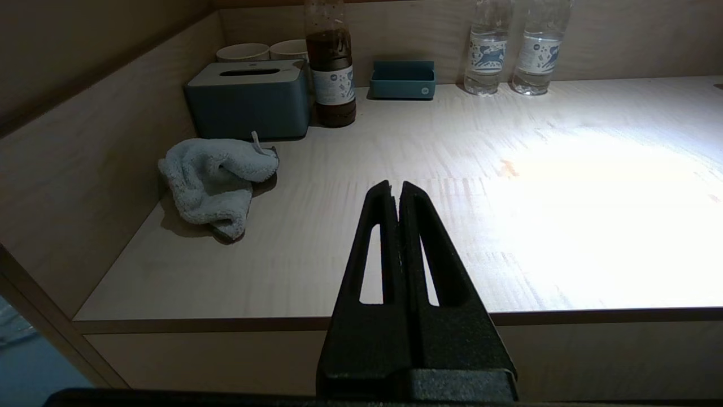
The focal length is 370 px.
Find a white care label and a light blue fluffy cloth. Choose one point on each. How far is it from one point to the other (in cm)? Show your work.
White care label: at (488, 50), depth ≈ 61.4 cm
Light blue fluffy cloth: at (212, 168), depth ≈ 40.7 cm
Gap in the image plane ≈ 43.8 cm
Depth gap = 61.4 - 40.7 = 20.7 cm
Distance = √(gap in the image plane² + depth gap²) = √(43.8² + 20.7²) = 48.4 cm
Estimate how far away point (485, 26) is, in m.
0.597
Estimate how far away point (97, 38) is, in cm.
37.0
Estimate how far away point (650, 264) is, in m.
0.340
